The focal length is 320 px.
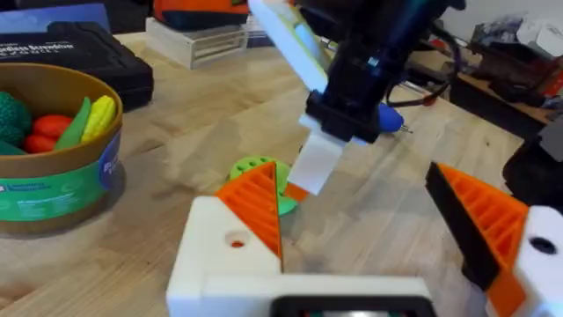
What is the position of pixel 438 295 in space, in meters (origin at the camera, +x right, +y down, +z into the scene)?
(0.174, 0.145, 0.348)

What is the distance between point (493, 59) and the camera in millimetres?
1787

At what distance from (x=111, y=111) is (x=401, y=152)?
466 millimetres

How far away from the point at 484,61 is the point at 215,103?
187.0 cm

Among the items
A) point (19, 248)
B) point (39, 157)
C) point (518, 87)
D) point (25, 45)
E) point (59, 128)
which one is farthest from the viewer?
point (518, 87)

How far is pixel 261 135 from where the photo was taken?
493 mm

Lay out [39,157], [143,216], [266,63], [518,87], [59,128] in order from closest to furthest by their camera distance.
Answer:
1. [39,157]
2. [59,128]
3. [143,216]
4. [266,63]
5. [518,87]

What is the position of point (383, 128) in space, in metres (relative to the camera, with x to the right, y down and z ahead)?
(0.195, -0.062, 0.596)

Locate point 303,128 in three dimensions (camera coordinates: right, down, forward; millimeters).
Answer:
(42, -57, 545)

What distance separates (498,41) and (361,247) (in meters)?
1.96

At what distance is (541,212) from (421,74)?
1403 mm

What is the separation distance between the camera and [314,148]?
0.29 meters

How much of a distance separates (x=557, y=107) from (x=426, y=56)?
28.87 inches

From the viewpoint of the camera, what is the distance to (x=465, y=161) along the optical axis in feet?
2.02

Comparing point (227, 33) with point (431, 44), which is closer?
point (227, 33)

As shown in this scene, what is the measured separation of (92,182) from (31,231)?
0.214ft

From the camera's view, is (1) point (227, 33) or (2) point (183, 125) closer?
(2) point (183, 125)

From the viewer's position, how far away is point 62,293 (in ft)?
0.82

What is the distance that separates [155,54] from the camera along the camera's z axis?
1.981ft

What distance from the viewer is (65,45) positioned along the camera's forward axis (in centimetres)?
41.7

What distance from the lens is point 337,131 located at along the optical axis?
0.27 metres

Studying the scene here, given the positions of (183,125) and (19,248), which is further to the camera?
(183,125)

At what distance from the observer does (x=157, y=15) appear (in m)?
0.57
